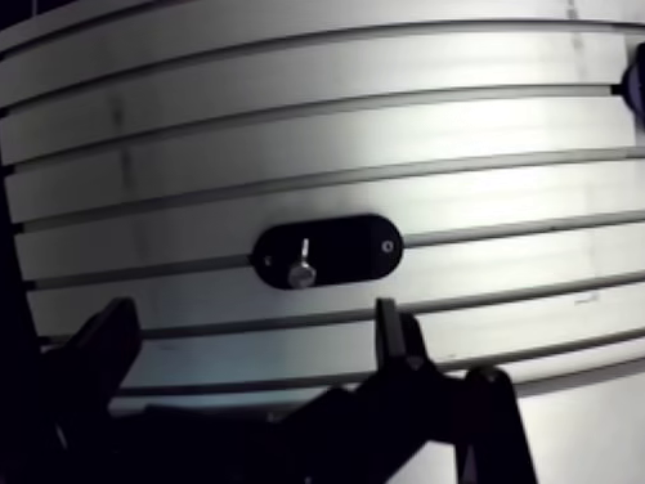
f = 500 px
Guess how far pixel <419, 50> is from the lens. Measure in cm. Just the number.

32.0

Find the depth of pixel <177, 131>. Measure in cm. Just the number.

34.5

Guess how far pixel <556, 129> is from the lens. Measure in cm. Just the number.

32.4

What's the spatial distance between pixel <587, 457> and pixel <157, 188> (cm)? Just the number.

41.9

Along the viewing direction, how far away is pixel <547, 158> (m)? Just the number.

0.333

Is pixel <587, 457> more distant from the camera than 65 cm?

no

